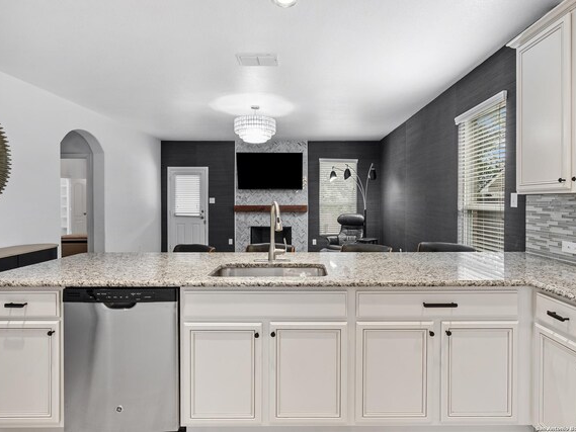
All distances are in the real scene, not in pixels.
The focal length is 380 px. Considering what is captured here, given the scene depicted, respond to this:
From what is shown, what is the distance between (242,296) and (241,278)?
87 mm

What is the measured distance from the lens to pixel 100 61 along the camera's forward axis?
3.49 metres

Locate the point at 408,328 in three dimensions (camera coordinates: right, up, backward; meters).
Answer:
(0.58, -0.54, -1.79)

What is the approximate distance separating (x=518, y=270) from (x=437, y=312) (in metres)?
0.57

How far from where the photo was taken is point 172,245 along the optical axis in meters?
7.98

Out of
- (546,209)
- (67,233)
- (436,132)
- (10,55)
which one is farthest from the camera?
(67,233)

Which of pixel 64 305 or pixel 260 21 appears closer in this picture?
pixel 64 305

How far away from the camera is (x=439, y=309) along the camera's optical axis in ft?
5.86

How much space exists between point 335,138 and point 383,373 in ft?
20.4

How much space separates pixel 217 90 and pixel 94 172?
274 centimetres

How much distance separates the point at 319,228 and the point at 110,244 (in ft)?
13.0

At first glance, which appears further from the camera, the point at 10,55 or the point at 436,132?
the point at 436,132

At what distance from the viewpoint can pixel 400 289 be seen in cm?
180

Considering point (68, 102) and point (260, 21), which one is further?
point (68, 102)

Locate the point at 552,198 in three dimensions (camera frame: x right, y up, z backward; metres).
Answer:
(1.68, 0.11, -2.35)

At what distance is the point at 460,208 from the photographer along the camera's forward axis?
3.82 meters

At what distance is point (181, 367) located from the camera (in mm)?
1829

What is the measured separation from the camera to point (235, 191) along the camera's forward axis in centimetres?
794

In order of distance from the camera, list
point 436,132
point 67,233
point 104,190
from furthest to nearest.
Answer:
1. point 67,233
2. point 104,190
3. point 436,132

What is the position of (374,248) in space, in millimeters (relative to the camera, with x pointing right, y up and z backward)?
(744, -279, -3230)

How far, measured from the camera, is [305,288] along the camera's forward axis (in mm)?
1801

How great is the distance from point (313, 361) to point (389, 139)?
585 centimetres

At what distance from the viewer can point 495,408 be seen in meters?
1.77
